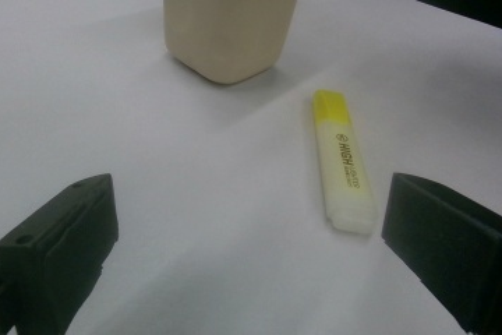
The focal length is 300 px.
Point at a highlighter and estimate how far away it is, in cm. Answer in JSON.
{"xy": [350, 207], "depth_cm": 15.4}
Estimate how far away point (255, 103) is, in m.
0.230
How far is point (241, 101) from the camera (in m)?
0.229
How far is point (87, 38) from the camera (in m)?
0.262
